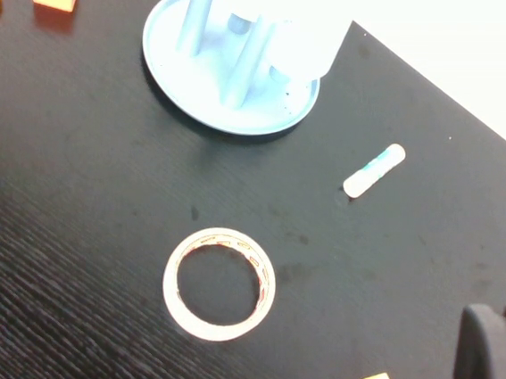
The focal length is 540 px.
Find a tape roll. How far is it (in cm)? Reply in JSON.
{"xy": [230, 238], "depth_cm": 47.3}
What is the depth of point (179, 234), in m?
0.47
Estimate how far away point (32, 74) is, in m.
0.49
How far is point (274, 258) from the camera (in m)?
0.50
